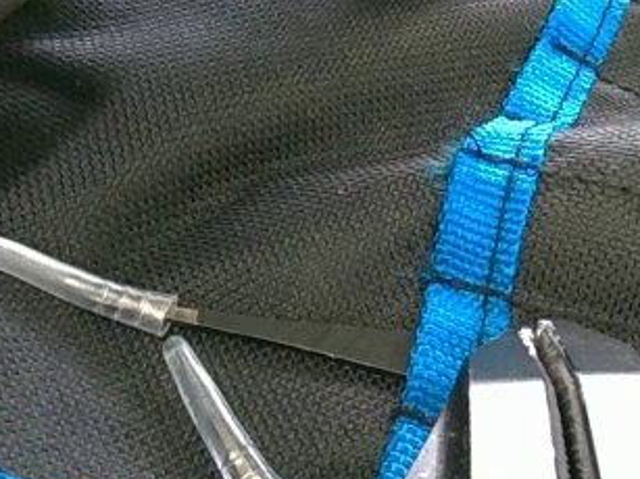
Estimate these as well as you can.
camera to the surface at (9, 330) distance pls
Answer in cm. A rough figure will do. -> About 11 centimetres.
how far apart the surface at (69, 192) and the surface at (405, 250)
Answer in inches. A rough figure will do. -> About 2 inches apart.
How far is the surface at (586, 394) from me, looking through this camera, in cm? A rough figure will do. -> I'd say 7 centimetres.
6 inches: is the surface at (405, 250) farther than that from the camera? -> no
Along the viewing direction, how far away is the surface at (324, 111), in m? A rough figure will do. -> Looks like 0.13 metres.
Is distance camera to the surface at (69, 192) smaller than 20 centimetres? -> yes
